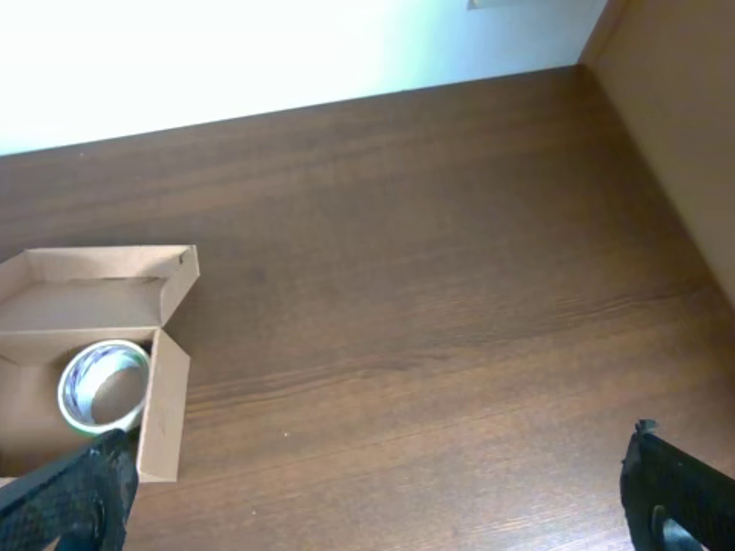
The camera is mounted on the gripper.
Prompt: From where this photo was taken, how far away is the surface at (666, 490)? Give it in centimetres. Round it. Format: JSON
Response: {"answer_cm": 8}

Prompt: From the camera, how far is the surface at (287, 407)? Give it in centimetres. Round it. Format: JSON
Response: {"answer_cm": 55}

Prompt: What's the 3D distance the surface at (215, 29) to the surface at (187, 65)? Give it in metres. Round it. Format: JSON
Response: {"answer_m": 0.06}

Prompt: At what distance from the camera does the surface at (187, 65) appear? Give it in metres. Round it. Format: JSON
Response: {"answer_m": 0.64}

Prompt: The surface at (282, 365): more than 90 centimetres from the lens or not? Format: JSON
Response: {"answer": false}

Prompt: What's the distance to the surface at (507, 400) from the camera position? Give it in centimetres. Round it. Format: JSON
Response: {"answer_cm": 56}

